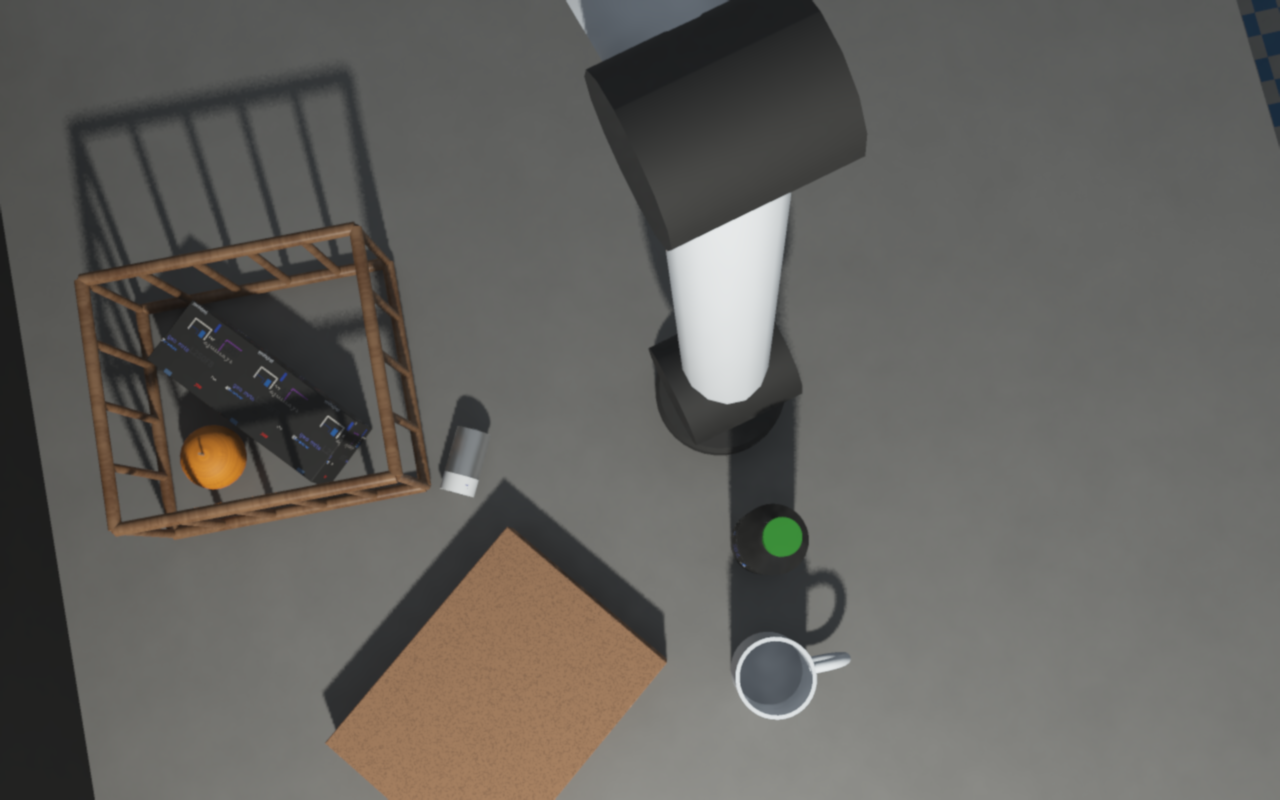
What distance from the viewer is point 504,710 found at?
1184 millimetres

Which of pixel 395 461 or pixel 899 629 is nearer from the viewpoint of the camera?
pixel 395 461

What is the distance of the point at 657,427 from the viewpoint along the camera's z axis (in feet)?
4.136

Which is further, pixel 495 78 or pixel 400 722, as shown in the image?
pixel 495 78

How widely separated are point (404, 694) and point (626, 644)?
0.205 metres

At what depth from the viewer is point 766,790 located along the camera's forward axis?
47.87 inches

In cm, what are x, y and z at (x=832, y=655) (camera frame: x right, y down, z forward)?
(17.4, 23.2, 119.5)

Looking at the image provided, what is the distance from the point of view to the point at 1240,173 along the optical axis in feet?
4.195

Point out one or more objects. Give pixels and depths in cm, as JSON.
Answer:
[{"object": "box", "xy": [259, 394], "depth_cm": 120.7}, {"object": "mug", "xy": [778, 674], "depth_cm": 122.5}]

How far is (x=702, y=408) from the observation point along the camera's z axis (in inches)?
42.57

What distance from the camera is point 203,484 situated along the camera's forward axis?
1.223 meters

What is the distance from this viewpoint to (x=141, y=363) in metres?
1.245

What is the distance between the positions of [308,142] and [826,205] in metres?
0.514

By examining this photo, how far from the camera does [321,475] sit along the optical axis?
1212mm

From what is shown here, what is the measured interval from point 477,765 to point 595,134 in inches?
23.96

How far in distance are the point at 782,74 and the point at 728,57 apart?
0.025m

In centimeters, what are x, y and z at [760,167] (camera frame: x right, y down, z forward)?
(5.4, -10.3, 58.6)

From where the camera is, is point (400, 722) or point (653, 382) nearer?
point (400, 722)
